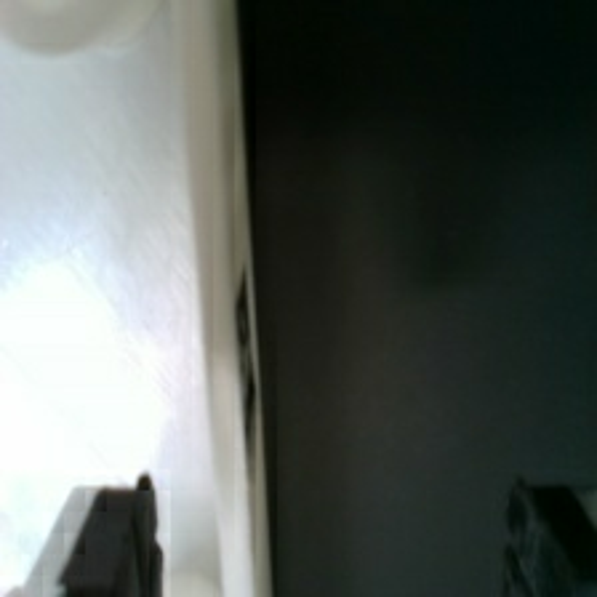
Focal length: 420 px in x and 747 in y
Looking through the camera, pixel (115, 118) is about 0.10m away.
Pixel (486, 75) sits 0.10m from the camera.
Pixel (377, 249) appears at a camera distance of 0.11m.
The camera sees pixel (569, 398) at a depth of 0.12m.
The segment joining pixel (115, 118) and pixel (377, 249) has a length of 0.07m.
